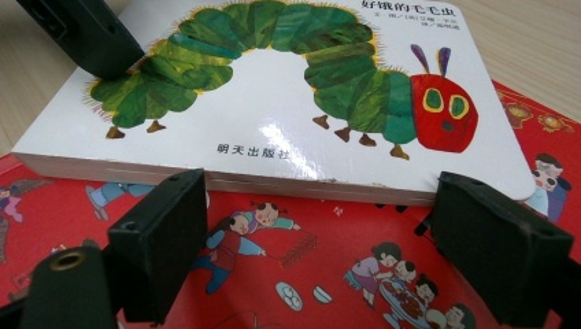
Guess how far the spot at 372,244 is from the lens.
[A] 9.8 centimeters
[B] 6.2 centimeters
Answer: [A]
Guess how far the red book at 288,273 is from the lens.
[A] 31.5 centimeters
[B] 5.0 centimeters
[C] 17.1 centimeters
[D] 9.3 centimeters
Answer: [D]
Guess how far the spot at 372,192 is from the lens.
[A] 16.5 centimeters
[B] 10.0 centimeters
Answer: [B]
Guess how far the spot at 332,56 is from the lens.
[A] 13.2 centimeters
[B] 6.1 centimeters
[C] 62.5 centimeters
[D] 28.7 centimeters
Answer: [A]
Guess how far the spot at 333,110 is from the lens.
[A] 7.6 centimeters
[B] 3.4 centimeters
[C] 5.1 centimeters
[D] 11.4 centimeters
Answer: [D]
